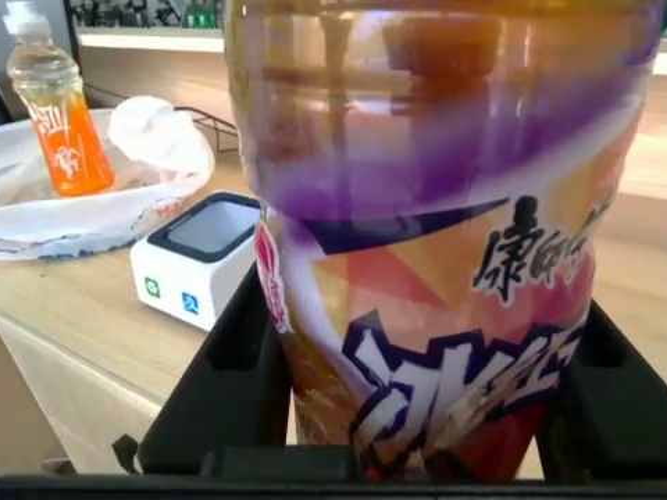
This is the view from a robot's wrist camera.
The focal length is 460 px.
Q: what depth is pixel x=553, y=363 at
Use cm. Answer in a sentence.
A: Pixel x=553, y=363 lies at roughly 7.5 centimetres from the camera.
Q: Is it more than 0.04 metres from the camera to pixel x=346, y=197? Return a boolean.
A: true
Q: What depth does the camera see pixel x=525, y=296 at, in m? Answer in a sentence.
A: Seen from the camera, pixel x=525, y=296 lies at a depth of 0.066 metres.
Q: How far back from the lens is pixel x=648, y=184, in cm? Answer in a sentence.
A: From where the picture was taken, pixel x=648, y=184 is about 51.5 centimetres away.
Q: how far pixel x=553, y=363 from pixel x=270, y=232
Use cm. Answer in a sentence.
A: Pixel x=553, y=363 and pixel x=270, y=232 are 5.2 centimetres apart.
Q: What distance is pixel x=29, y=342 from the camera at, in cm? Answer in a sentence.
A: The distance between the lens and pixel x=29, y=342 is 41.5 centimetres.
